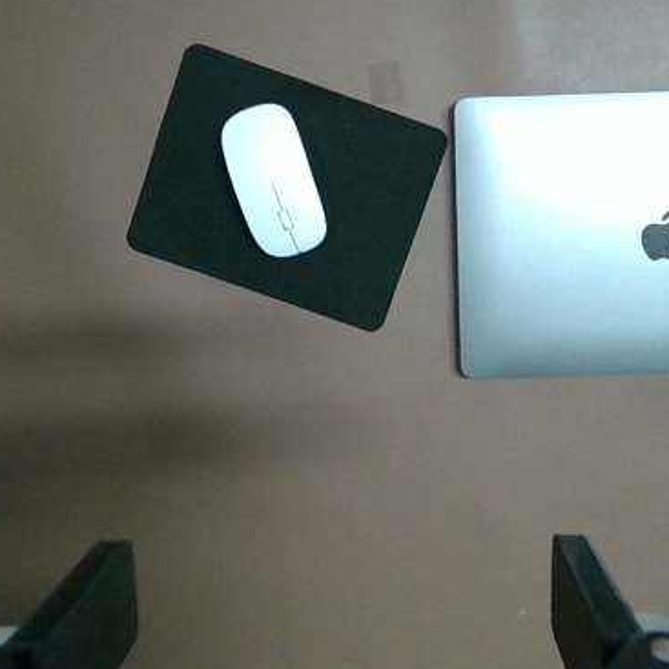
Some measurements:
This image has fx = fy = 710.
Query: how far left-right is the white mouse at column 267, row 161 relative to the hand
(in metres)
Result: I need to move sideways to line up with the white mouse at column 267, row 161, and the move is 0.080 m left.
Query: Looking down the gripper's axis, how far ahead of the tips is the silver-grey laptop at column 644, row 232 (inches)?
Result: The remaining forward travel before the fingers are even with the silver-grey laptop at column 644, row 232 is 14.6 in.
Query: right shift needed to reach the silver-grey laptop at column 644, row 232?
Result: Yes.
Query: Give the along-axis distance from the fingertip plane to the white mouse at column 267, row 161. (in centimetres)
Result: The fingertips would come level with the white mouse at column 267, row 161 after a forward move of 35.5 cm.
